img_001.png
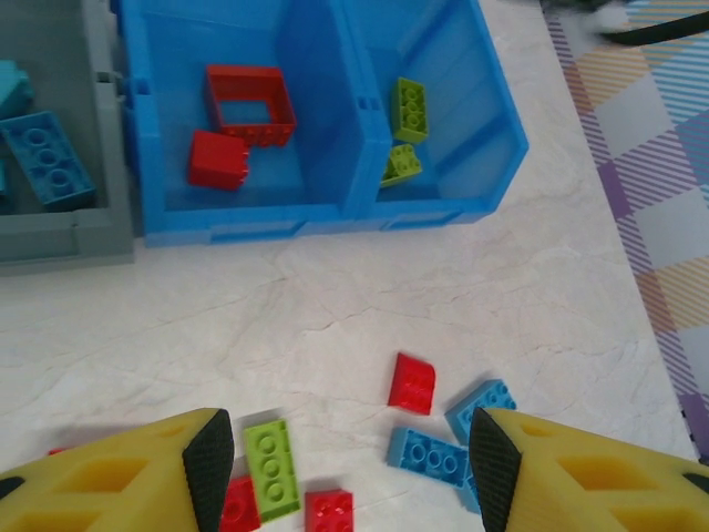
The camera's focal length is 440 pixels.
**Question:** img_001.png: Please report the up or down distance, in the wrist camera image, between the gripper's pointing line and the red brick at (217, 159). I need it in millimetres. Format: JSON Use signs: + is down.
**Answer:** {"down_mm": -2}

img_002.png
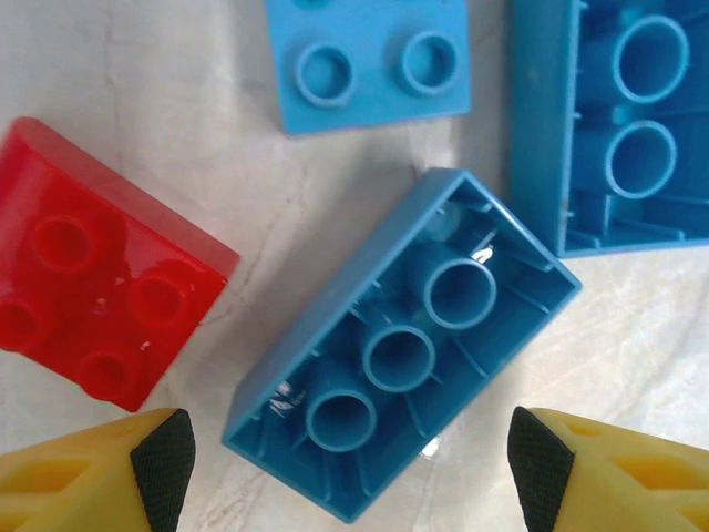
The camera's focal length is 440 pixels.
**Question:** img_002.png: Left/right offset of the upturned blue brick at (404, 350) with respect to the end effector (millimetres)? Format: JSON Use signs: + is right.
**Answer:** {"right_mm": 10}

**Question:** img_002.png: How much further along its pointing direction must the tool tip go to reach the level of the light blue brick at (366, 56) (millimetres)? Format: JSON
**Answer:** {"value_mm": 7}

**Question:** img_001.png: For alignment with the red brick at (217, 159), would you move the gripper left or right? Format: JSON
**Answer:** {"value": "left"}

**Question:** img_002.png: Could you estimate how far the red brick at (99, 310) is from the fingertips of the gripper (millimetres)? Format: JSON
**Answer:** {"value_mm": 55}

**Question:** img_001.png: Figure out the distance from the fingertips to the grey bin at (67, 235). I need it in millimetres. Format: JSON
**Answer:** {"value_mm": 234}

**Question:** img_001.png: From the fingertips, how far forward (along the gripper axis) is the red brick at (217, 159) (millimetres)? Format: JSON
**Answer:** {"value_mm": 262}

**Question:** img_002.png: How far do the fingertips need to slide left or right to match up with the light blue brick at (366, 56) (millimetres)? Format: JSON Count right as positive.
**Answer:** {"right_mm": 2}

